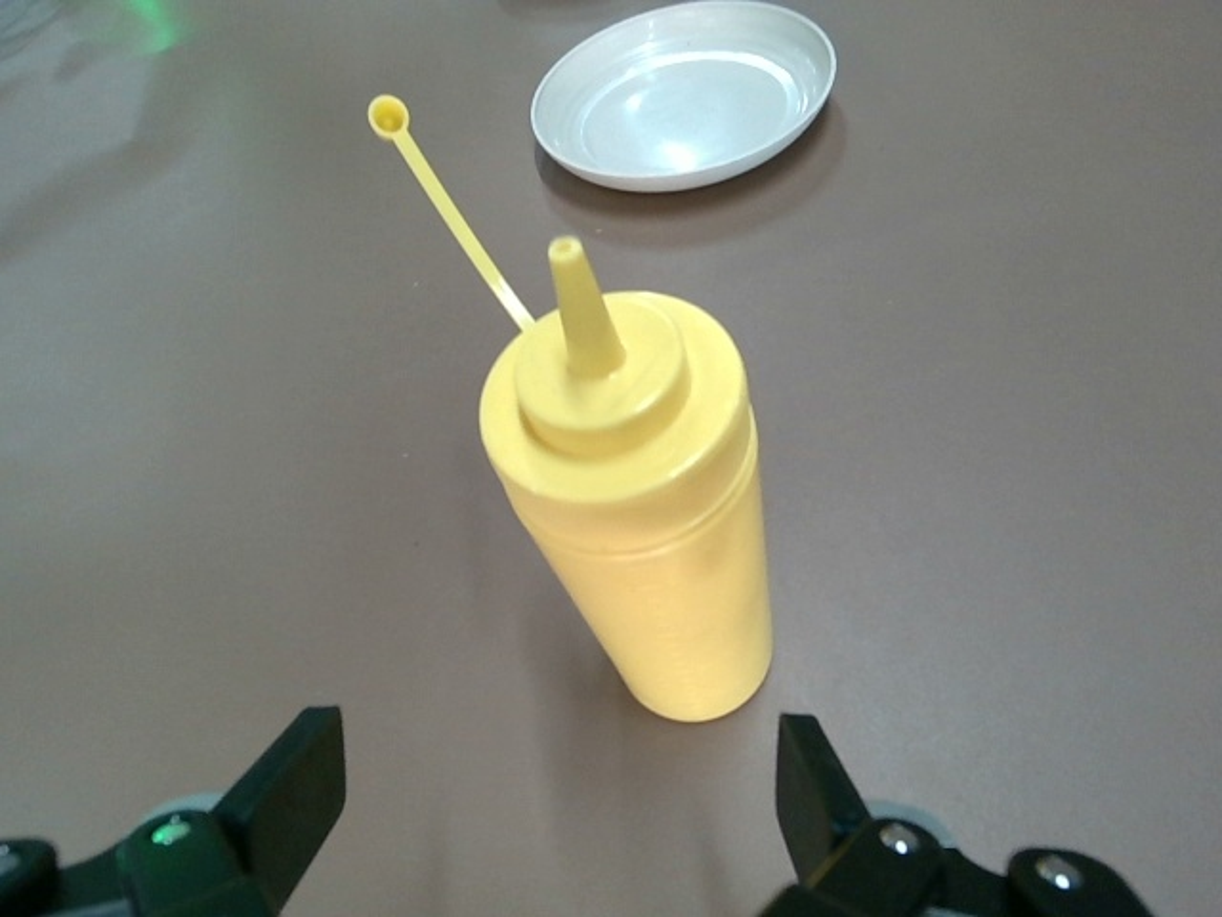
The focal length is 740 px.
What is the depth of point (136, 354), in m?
0.478
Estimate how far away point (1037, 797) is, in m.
0.243
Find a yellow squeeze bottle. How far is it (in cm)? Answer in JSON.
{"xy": [617, 421], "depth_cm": 14.7}
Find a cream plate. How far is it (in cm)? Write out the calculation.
Position in the image: (684, 94)
Edges: (533, 126), (834, 66)
Size in pixels = sqrt((834 - 533)^2 + (126 - 66)^2) = 307 px
Actual size: about 19.6 cm
Distance = focal length * actual size / size in pixels = 740 * 19.6 / 307 = 47.2 cm
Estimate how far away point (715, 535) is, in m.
0.169
